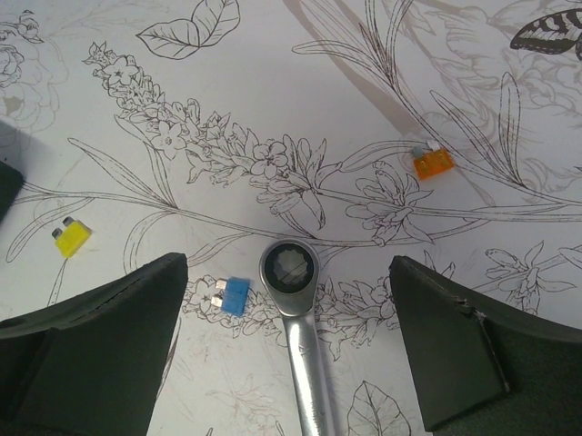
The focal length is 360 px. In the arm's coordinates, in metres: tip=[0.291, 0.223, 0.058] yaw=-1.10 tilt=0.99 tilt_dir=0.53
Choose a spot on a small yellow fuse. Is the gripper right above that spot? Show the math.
Small yellow fuse: at (69, 240)
Where the gripper would land: (291, 262)
Gap right in the picture ≈ -0.133 m
Gap up in the picture ≈ 0.013 m
Picture right, in the arm's axes = (cos(yaw), sin(yaw)) = (cos(-1.10), sin(-1.10)) = (0.454, -0.891)
Picture up, in the arm's axes = (-sin(yaw), cos(yaw)) = (0.891, 0.454)
Move = gap right × picture right + gap up × picture up = -0.133 × (0.454, -0.891) + 0.013 × (0.891, 0.454) = (-0.049, 0.124) m
New position = tip + move = (0.291, 0.223) + (-0.049, 0.124) = (0.242, 0.347) m
Distance to move = √((-0.049)² + 0.124²) = 0.133 m
Lined up (within 0.02 m)? 0.133 ≥ 0.02, so no
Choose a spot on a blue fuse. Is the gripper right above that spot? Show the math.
Blue fuse: at (231, 302)
Where the gripper would land: (291, 262)
Gap right in the picture ≈ -0.032 m
Gap up in the picture ≈ -0.022 m
Picture right, in the arm's axes = (cos(yaw), sin(yaw)) = (cos(-1.10), sin(-1.10)) = (0.454, -0.891)
Picture up, in the arm's axes = (-sin(yaw), cos(yaw)) = (0.891, 0.454)
Move = gap right × picture right + gap up × picture up = -0.032 × (0.454, -0.891) + (-0.022) × (0.891, 0.454) = (-0.034, 0.019) m
New position = tip + move = (0.291, 0.223) + (-0.034, 0.019) = (0.257, 0.242) m
Distance to move = √((-0.034)² + 0.019²) = 0.039 m
Lined up (within 0.02 m)? 0.039 ≥ 0.02, so no
